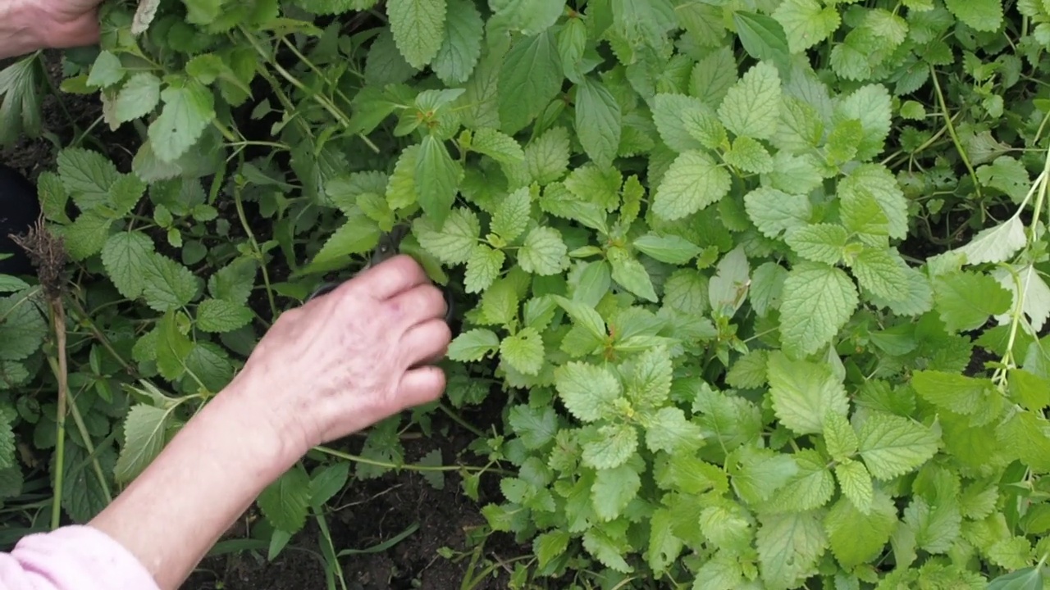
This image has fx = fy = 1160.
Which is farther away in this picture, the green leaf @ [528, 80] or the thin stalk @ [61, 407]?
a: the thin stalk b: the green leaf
a
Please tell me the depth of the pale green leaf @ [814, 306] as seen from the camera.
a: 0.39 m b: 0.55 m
b
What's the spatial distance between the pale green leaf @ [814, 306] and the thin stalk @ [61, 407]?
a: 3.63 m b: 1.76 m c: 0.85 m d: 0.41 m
d
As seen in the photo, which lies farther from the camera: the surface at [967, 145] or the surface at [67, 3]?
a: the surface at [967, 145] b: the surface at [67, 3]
a
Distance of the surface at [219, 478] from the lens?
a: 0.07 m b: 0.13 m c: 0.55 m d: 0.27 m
c
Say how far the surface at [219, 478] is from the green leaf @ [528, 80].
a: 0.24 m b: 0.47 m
a
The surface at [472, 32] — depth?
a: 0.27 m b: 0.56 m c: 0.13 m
b
